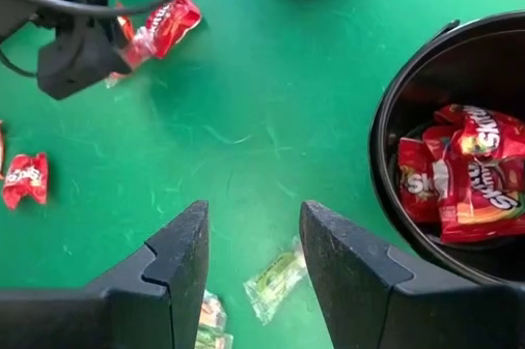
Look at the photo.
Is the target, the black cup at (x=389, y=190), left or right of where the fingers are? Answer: Right
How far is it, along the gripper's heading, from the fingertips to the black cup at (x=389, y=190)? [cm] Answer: 6.8 centimeters
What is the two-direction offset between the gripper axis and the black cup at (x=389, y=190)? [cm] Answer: 7.4 centimeters to the right; 2.2 centimeters down
